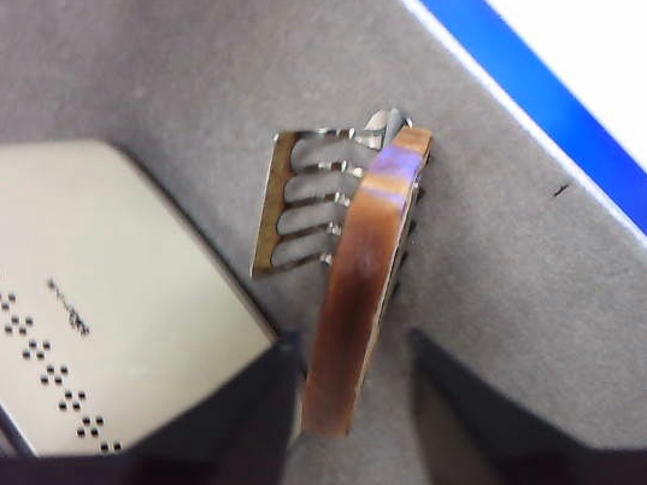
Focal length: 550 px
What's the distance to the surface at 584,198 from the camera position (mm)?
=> It's roughly 262 mm from the lens.
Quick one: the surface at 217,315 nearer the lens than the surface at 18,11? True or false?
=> true
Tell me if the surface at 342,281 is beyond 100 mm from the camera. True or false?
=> true
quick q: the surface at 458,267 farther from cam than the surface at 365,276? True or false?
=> true
